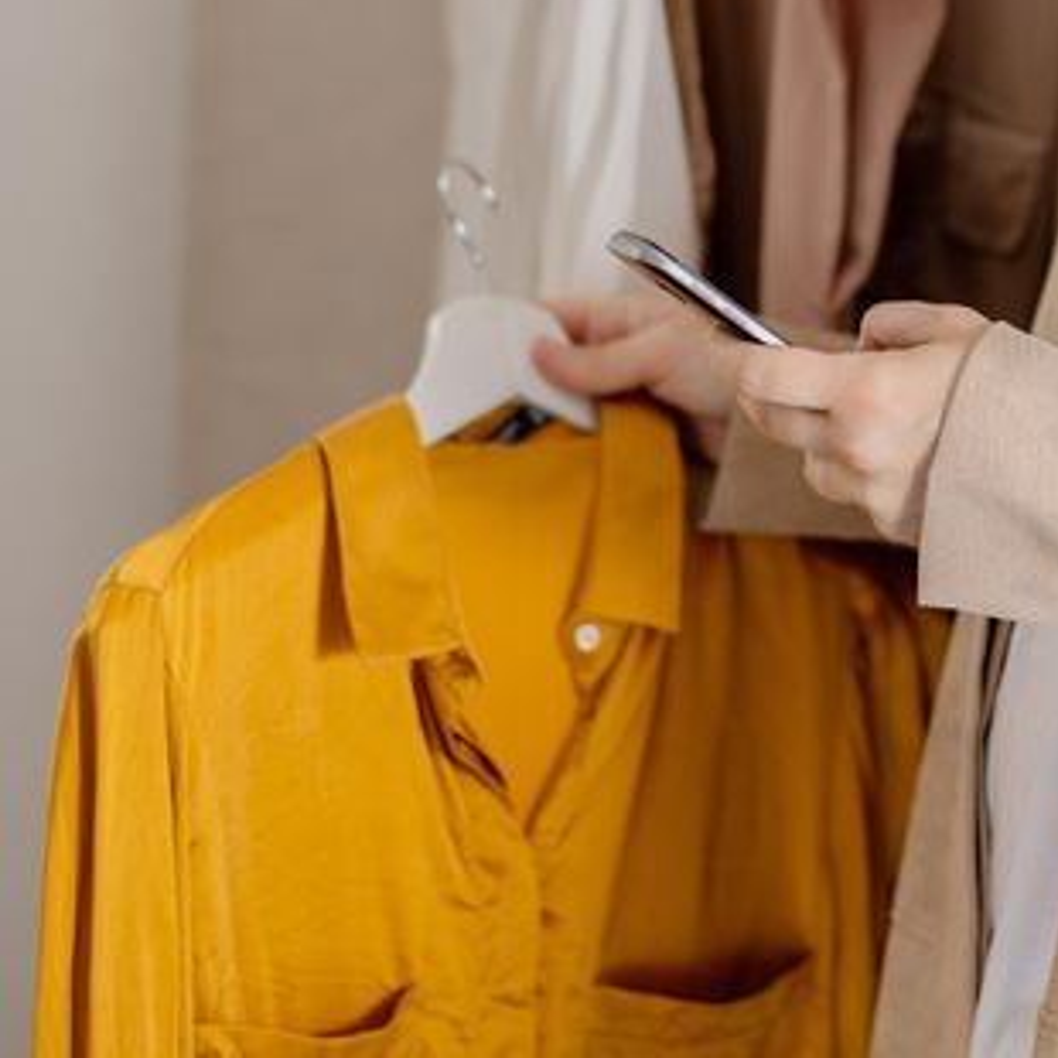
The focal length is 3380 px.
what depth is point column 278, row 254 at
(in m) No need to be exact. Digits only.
2.2

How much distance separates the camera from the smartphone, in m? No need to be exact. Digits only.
1.4

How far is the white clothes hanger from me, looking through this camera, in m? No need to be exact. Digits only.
1.7

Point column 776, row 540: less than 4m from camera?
Yep

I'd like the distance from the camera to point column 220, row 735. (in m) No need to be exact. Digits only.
1.6

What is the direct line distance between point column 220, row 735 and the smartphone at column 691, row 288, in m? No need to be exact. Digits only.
0.3

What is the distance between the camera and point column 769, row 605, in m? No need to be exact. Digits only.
1.7

